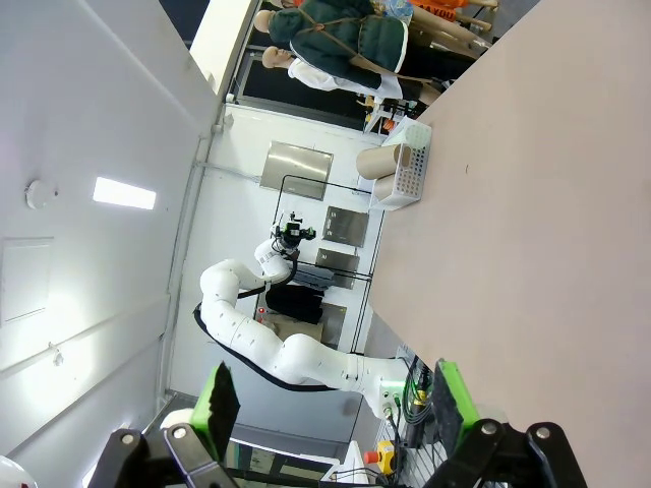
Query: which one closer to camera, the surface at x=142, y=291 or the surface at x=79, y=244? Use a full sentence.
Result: Comparing the surface at x=142, y=291 and the surface at x=79, y=244, the smaller distance from the camera belongs to the surface at x=79, y=244.
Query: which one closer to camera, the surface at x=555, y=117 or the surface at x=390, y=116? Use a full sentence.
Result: Comparing the surface at x=555, y=117 and the surface at x=390, y=116, the smaller distance from the camera belongs to the surface at x=555, y=117.
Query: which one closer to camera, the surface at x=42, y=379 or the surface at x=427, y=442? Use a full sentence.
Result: Comparing the surface at x=42, y=379 and the surface at x=427, y=442, the smaller distance from the camera belongs to the surface at x=427, y=442.
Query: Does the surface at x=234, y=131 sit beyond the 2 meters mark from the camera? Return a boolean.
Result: True
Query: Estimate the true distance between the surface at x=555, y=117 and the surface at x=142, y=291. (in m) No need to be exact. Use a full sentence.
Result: A straight line from the surface at x=555, y=117 to the surface at x=142, y=291 would be 3.7 meters long.
